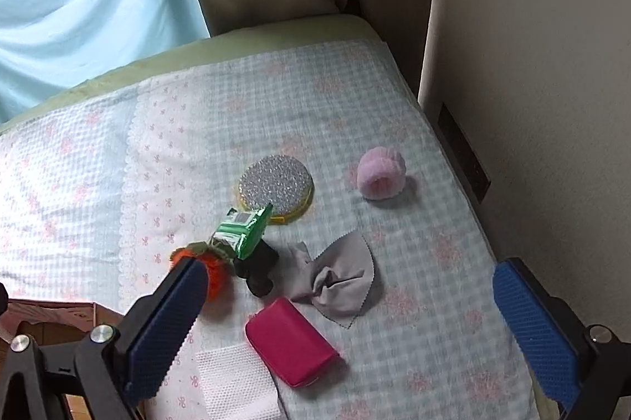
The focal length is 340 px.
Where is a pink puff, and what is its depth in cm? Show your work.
Pixel: (380, 172)
Edges: (381, 146), (381, 200)
Apparent size = 200 − 146 = 54 px
True size ≈ 7.3 cm
Depth = focal length × true size ÷ apparent size = 340 × 7.3 ÷ 54 = 46.0 cm
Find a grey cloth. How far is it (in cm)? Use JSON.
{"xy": [342, 275], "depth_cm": 40.6}
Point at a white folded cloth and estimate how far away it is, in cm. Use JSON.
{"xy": [239, 390], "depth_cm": 33.2}
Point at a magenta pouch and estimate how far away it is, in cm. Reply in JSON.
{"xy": [291, 341], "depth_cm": 33.6}
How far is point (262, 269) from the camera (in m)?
0.40
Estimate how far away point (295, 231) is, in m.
0.45
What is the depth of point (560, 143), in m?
0.48
